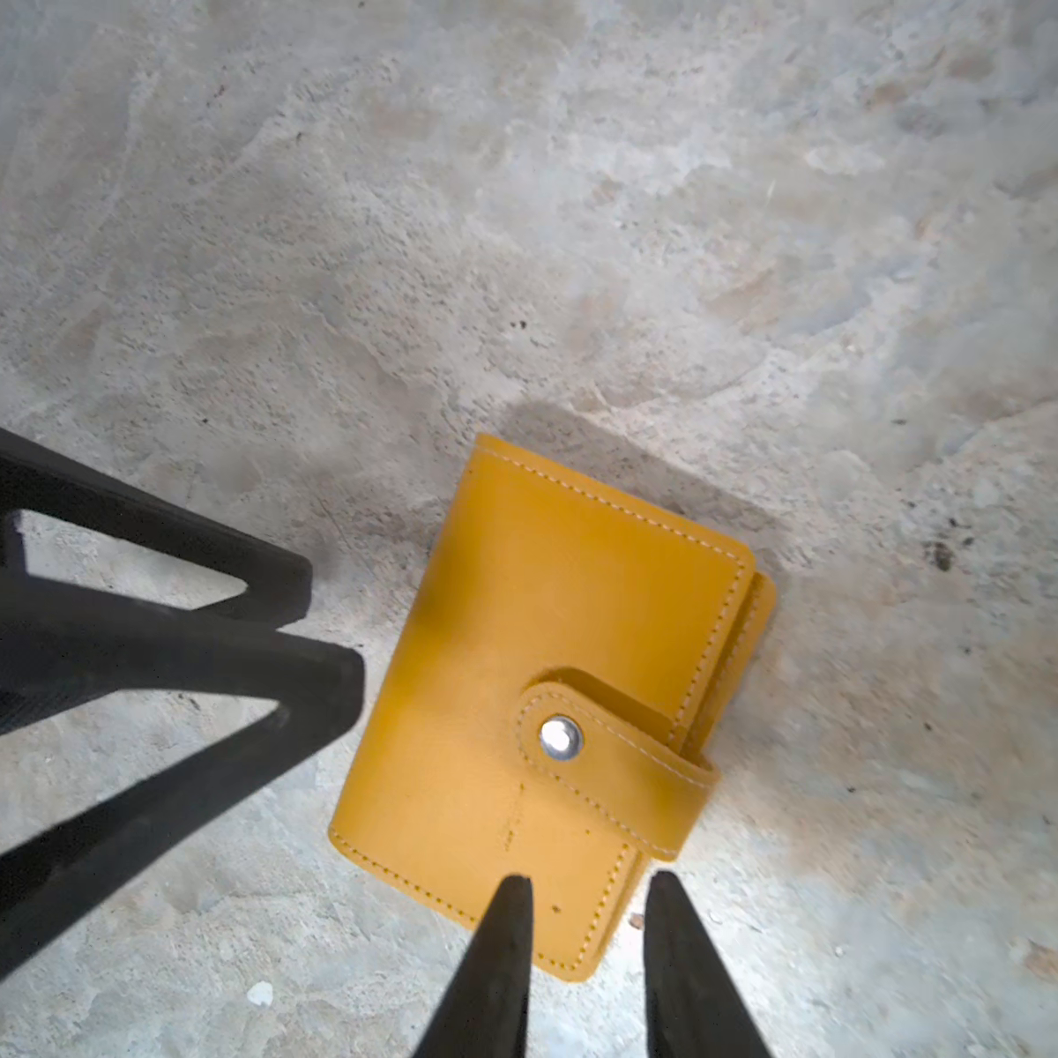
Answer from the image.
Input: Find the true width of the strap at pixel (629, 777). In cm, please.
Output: About 2.0 cm.
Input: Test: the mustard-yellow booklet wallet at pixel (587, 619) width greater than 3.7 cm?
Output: Yes.
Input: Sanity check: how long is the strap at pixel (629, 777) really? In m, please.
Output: About 0.045 m.
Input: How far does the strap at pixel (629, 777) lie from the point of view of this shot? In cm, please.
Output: About 13.1 cm.
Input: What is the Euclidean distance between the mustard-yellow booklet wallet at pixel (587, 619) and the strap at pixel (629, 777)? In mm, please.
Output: About 33 mm.
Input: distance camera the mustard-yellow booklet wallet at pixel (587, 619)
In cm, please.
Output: About 13.5 cm.
